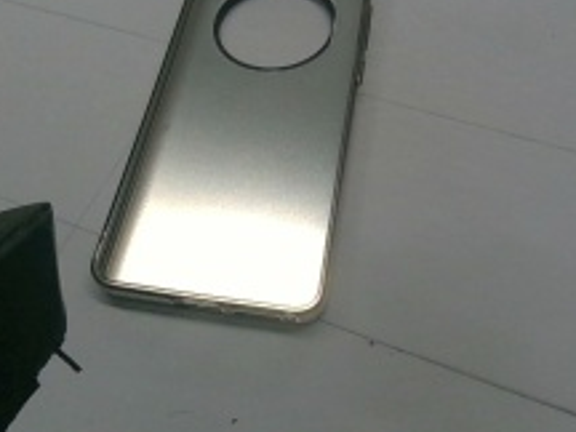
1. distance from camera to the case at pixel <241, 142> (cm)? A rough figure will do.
around 23 cm
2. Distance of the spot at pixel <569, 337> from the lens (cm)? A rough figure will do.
around 18 cm
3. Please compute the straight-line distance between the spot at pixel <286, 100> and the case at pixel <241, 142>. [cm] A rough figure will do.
around 3 cm
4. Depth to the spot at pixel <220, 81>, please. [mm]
around 241 mm
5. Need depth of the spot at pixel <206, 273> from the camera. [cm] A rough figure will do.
around 20 cm
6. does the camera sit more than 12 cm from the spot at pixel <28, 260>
nope
